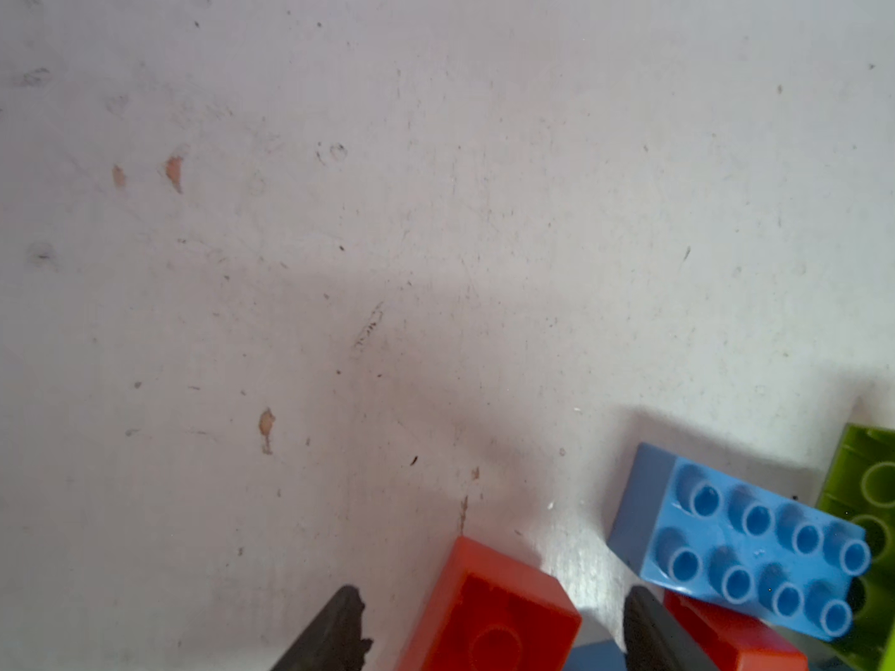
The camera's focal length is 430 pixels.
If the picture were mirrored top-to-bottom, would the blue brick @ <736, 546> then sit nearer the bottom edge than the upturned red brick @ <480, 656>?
yes
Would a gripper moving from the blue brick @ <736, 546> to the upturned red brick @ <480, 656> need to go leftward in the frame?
yes
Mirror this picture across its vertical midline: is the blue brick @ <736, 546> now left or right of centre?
left
